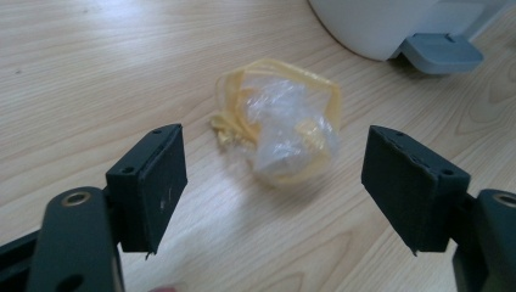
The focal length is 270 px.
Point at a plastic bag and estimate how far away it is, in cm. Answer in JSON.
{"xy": [276, 119], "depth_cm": 15.4}
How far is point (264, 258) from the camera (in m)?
0.140
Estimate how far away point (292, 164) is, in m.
0.145
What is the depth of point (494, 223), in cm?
5.7
